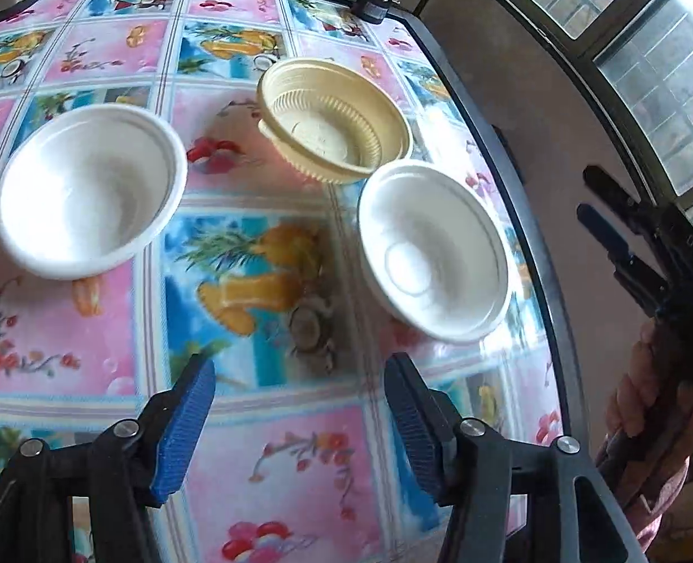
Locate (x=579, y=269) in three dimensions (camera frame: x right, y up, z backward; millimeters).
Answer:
(789, 32, -979)

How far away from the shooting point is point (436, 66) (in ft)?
1.60

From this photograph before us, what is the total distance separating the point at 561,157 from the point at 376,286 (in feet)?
3.69

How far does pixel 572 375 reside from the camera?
36.0 cm

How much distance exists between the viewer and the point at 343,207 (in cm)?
28.9

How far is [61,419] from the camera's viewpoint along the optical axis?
0.14 metres

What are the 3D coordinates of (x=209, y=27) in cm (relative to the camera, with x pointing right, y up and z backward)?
(-15.2, 30.3, -31.0)

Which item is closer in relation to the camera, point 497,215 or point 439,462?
point 439,462

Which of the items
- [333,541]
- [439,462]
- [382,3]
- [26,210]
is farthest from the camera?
[382,3]

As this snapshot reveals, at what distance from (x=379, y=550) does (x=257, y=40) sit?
0.52 meters

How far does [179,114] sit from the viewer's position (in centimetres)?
25.0

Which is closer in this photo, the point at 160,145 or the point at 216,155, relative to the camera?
the point at 160,145

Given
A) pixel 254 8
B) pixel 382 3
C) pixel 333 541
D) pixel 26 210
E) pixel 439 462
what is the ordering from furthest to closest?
1. pixel 382 3
2. pixel 254 8
3. pixel 333 541
4. pixel 26 210
5. pixel 439 462

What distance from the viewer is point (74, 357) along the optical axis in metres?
0.16

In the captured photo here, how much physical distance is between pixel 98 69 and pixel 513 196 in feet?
1.68

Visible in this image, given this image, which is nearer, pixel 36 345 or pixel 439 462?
pixel 439 462

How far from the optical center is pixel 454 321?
0.883 ft

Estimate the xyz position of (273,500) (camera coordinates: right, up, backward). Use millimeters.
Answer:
(-42, -140, -188)

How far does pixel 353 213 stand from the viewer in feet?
0.96

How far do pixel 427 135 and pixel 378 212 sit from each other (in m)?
0.17

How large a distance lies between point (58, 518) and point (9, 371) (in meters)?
0.17

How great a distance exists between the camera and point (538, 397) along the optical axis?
321mm

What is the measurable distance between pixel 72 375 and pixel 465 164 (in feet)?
1.43
